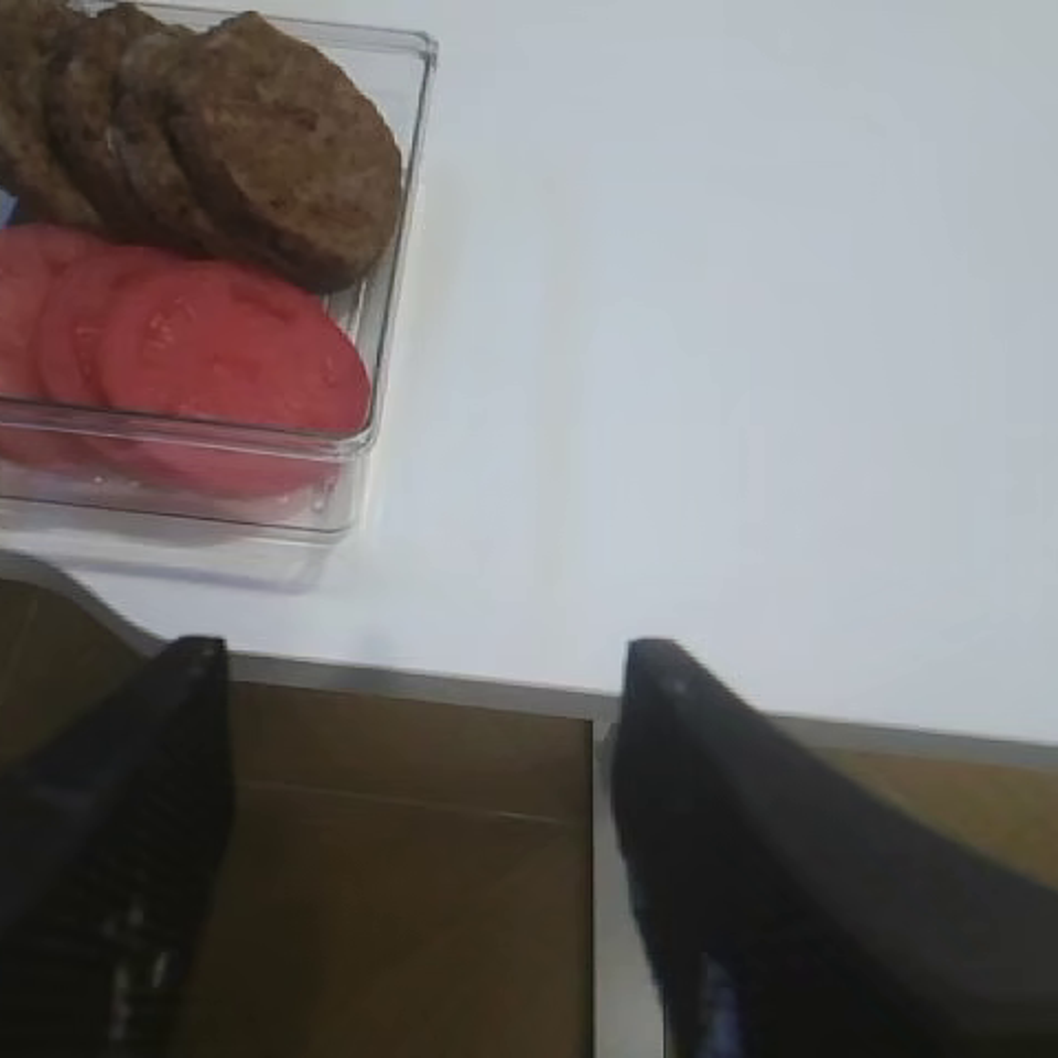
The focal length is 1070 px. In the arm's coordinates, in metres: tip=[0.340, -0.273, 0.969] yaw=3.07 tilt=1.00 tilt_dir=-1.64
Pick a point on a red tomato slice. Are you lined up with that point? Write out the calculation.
Red tomato slice: at (208, 340)
Where the gripper would land, going straight down: (425, 994)
Offset right in the picture ≈ -0.065 m
Offset up in the picture ≈ 0.169 m
Picture right, in the arm's axes = (cos(yaw), sin(yaw)) = (cos(3.07), sin(3.07)) = (-0.997, 0.072)
Picture up, in the arm's axes = (-sin(yaw), cos(yaw)) = (-0.072, -0.997)
Move = offset right × picture right + offset up × picture up = -0.065 × (-0.997, 0.072) + 0.169 × (-0.072, -0.997) = (0.053, -0.173) m
New position = tip + move = (0.340, -0.273) + (0.053, -0.173) = (0.393, -0.446) m
Length of the move = √(0.053² + (-0.173)²) = 0.181 m
Lined up (within 0.02 m)? 0.181 ≥ 0.02, so no
